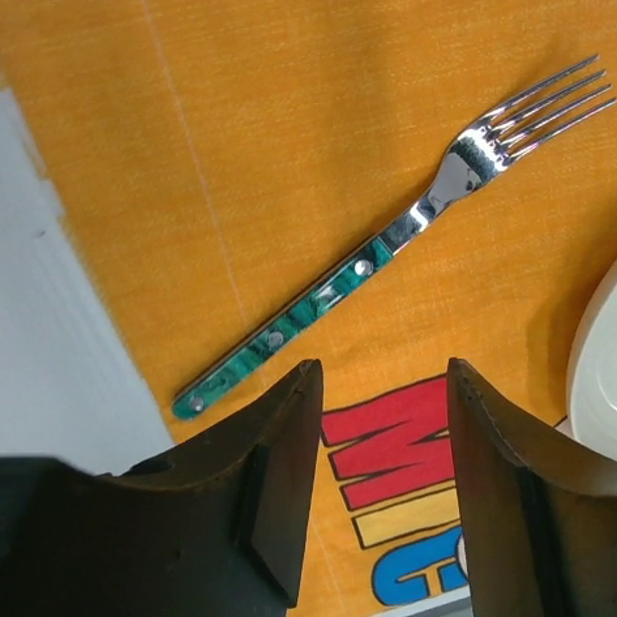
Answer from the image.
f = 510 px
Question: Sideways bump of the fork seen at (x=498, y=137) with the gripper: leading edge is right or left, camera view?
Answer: Right.

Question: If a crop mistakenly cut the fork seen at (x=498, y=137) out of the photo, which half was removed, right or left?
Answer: Right.

